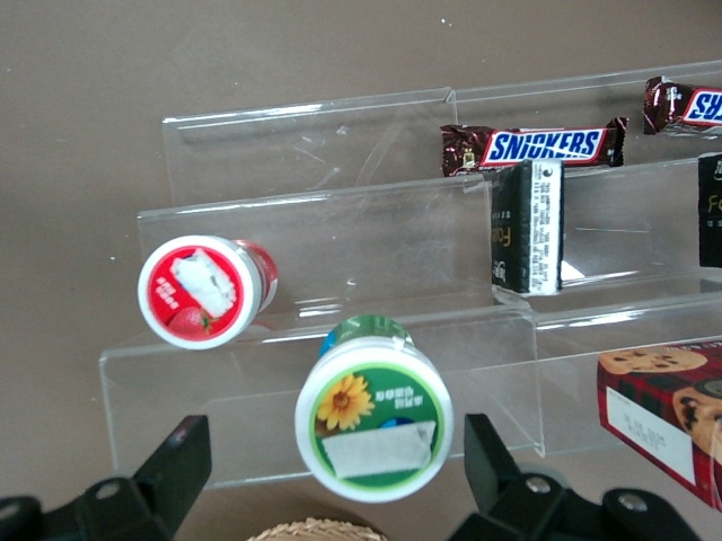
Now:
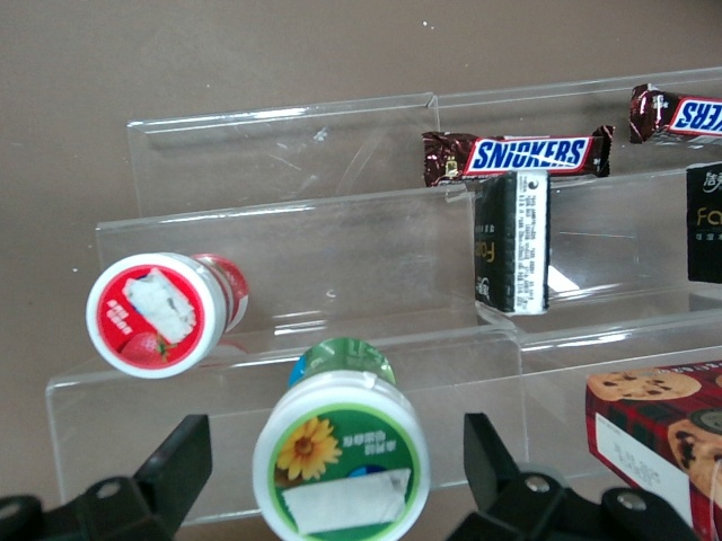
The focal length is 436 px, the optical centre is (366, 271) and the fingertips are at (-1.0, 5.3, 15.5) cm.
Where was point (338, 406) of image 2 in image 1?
[371, 365]
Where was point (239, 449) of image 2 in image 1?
[273, 417]
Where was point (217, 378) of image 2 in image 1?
[251, 352]
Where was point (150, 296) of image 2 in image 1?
[195, 274]
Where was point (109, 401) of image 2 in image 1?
[157, 372]
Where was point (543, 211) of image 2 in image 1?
[557, 197]
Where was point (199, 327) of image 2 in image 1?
[238, 302]
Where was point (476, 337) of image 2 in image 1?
[493, 316]
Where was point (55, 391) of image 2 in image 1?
[108, 362]
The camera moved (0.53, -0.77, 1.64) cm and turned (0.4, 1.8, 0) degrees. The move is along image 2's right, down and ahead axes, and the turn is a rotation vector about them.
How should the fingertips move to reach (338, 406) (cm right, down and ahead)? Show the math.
Same point in image 1: (371, 365)
Lens distortion: small
Without the rotation = (371, 365) rotated by (-0.4, -1.8, 0) degrees = (357, 368)
Shift in y = 368 - 406 = -38 px
Pixels from centre = 368 - 271 = 97 px
Depth = (focal length * move down - pixels from centre * move ahead) / shift = (436 * (-0.77) - 97 * 1.64) / (-38) = (-335.72 - 159.08) / (-38) = -494.8 / (-38) = 13.0 cm
Right of the camera = (x - centre x) * depth / focal length = (338 - 366) * 13.0 / 436 = -0.8 cm
Down from the camera = (y - centre y) * depth / focal length = (406 - 271) * 13.0 / 436 = 4.0 cm
From the fingertips = (right, down, depth) - fingertips = (-0.8, 4.0, 13.0) - (-1.0, 5.3, 15.5) = (0.2, -1.3, -2.5) cm
Between the fingers? maybe
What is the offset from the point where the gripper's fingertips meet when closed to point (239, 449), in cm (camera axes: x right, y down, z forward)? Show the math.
Same point in image 1: (273, 417)
Lens distortion: small
Without the rotation = (273, 417) rotated by (-0.4, -1.8, 0) degrees = (258, 421)
Shift in y = 421 - 449 = -28 px
Pixels from centre = 421 - 271 = 150 px
Depth = (focal length * move down - pixels from centre * move ahead) / shift = (436 * (-0.77) - 150 * 1.64) / (-28) = (-335.72 - 246) / (-28) = -581.72 / (-28) = 20.8 cm
Right of the camera = (x - centre x) * depth / focal length = (239 - 366) * 20.8 / 436 = -6.1 cm
Down from the camera = (y - centre y) * depth / focal length = (449 - 271) * 20.8 / 436 = 8.5 cm
From the fingertips = (right, down, depth) - fingertips = (-6.1, 8.5, 20.8) - (-1.0, 5.3, 15.5) = (-5.1, 3.2, 5.3) cm
Between the fingers? no
